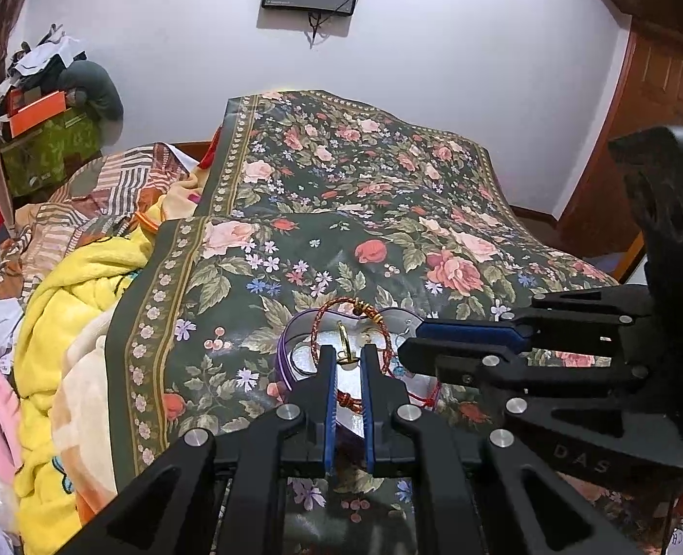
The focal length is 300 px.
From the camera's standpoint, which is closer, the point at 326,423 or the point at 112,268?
the point at 326,423

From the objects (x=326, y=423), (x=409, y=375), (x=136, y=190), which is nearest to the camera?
(x=326, y=423)

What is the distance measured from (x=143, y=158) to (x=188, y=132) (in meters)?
0.662

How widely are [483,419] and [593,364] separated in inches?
6.34

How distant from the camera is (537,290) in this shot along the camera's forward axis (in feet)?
0.867

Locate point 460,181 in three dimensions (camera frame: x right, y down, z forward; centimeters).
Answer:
(30.3, -24.7, 69.5)

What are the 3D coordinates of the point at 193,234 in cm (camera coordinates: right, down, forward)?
(-14.6, -4.2, 26.7)

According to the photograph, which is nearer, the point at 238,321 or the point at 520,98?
the point at 238,321

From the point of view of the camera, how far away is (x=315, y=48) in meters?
1.072

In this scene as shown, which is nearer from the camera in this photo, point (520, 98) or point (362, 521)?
point (362, 521)

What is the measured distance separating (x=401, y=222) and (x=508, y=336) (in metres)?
0.201

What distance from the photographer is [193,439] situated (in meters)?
0.064

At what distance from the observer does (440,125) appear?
142.5 cm

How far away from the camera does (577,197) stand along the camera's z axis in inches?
64.43

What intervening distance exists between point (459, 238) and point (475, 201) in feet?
1.440

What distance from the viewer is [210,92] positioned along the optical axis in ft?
3.684

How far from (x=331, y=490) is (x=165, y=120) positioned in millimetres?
1616

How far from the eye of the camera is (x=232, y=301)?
208 millimetres

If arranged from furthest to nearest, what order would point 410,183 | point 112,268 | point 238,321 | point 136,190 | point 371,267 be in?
point 136,190, point 410,183, point 112,268, point 371,267, point 238,321

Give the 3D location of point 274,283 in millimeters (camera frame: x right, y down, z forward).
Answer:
(-52, 4, 231)

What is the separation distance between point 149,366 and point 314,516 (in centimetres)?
13.5

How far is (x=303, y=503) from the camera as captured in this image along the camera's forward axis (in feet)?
0.397

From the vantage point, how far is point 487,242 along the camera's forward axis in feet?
1.041
